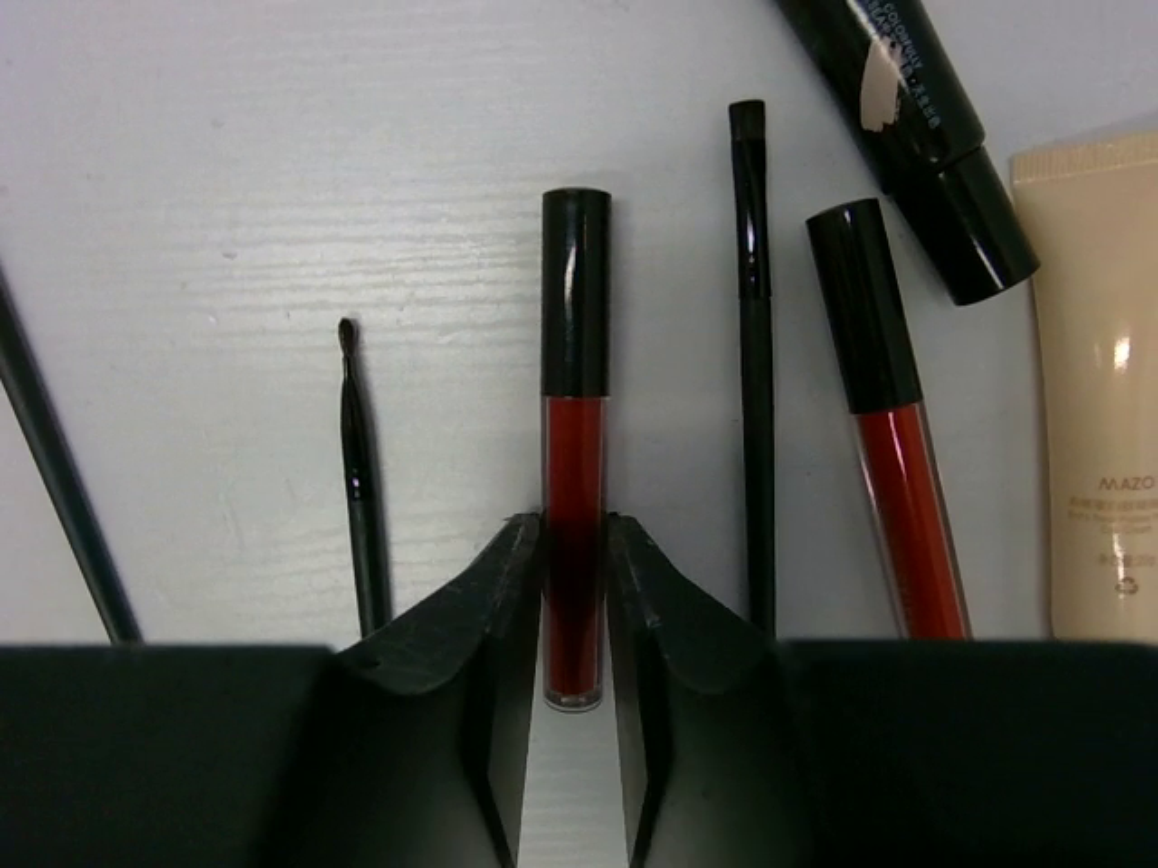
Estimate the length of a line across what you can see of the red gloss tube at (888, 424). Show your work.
Real span ≈ 1.2 cm
Edges: (858, 432), (923, 417)
Span in the image = sqrt((923 - 858)^2 + (432 - 417)^2) = 67 px
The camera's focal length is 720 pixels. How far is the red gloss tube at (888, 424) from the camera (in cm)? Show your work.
Distance from the camera = focal length * real span / span in the image = 720 * 1.2 / 67 = 12.9 cm
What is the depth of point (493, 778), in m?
0.072
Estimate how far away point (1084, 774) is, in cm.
3.0
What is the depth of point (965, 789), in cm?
3.0
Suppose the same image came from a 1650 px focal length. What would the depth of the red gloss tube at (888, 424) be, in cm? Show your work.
Distance from the camera = focal length * real span / span in the image = 1650 * 1.2 / 67 = 29.6 cm
